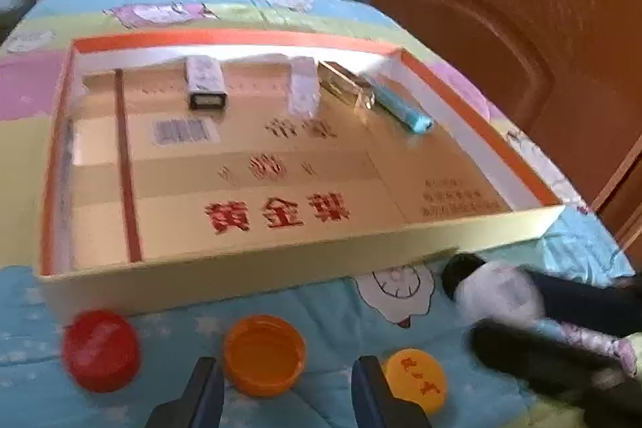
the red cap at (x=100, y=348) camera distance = 13 centimeters.
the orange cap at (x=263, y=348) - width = 3 centimeters.
